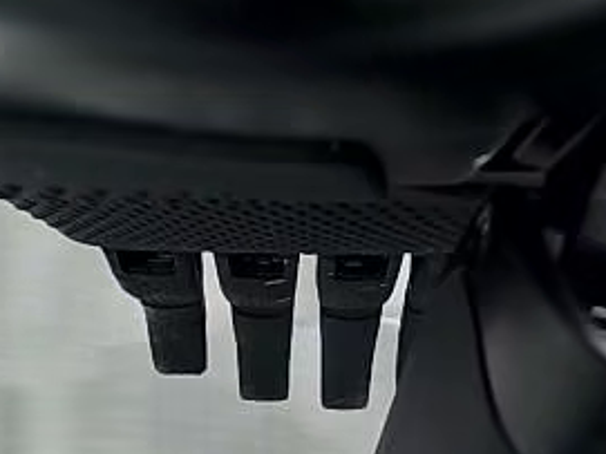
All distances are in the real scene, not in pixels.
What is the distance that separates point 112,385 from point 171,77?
22.87 inches

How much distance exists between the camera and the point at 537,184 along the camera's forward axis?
0.061 metres

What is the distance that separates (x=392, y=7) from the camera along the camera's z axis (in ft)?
0.170

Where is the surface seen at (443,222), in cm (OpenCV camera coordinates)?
(1.5, 0.0, 7.3)

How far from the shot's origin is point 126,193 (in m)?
0.075

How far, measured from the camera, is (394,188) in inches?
2.56

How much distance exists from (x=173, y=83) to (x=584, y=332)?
3.8cm

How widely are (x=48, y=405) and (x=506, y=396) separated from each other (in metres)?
0.604

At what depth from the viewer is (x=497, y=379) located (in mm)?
56

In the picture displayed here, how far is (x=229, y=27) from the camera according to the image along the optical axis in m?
0.054

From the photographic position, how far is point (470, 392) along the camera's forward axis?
58 millimetres

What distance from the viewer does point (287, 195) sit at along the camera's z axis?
0.071 m

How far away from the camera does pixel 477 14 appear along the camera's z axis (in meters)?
0.051

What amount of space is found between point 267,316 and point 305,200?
8.8 cm

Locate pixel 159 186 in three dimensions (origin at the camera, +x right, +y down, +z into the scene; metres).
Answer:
(-0.015, -0.004, 0.072)

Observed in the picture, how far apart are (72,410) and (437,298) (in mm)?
584

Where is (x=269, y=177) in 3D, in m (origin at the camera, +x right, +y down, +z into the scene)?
(-0.003, -0.004, 0.066)

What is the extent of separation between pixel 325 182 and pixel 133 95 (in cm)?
1.8
